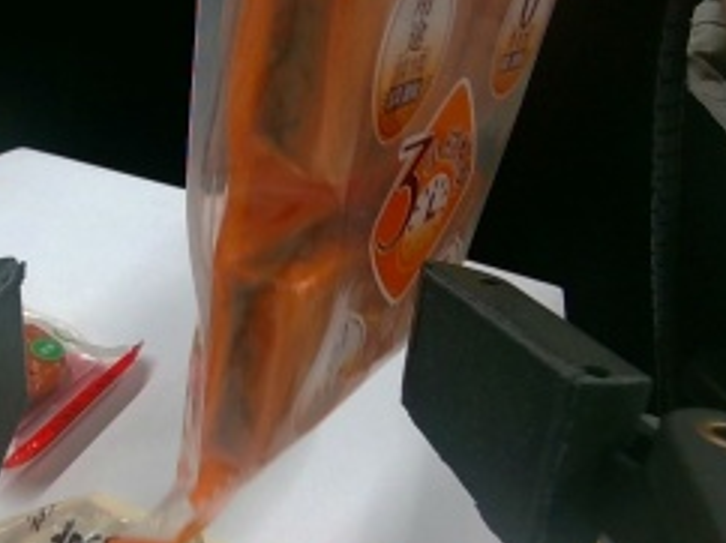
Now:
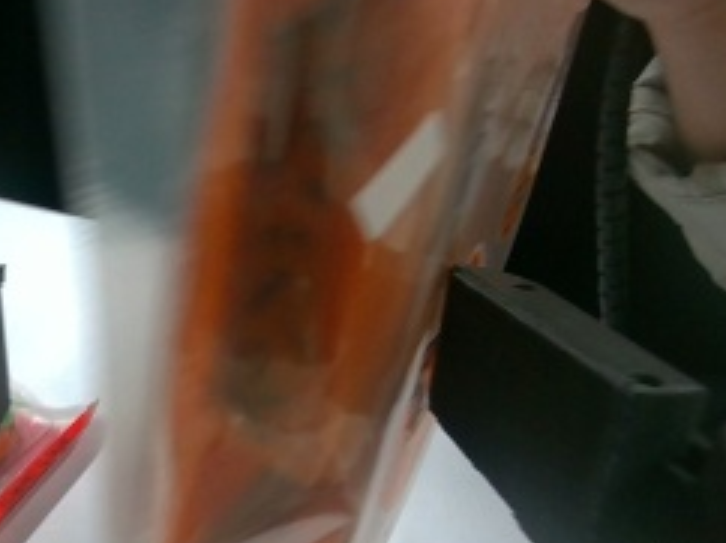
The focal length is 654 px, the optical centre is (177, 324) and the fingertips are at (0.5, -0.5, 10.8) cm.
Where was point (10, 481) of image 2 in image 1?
[60, 408]
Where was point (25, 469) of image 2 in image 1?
[73, 399]
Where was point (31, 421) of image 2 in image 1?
[79, 357]
